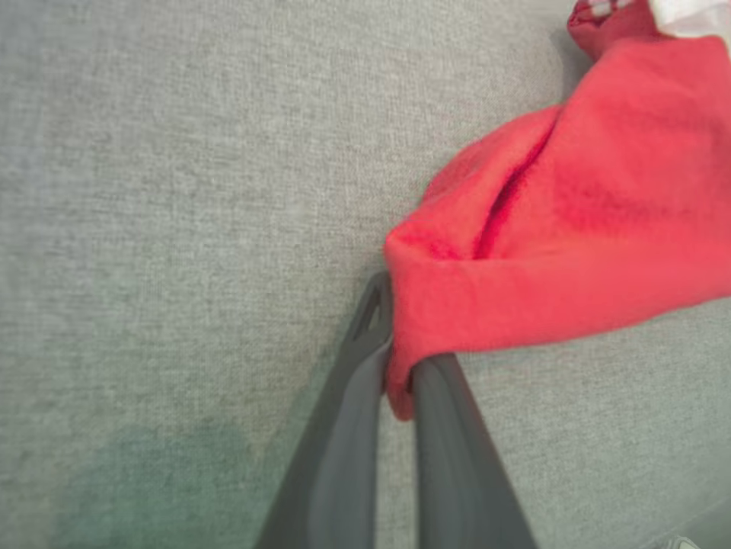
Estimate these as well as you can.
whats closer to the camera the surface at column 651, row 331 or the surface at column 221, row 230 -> surface at column 221, row 230
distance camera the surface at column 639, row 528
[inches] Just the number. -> 5.5
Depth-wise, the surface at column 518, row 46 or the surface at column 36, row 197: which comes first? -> surface at column 36, row 197
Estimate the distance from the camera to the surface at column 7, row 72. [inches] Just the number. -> 3.6
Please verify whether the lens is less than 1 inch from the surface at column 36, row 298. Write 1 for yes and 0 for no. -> 0
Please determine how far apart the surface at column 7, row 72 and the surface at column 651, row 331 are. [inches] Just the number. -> 9.5
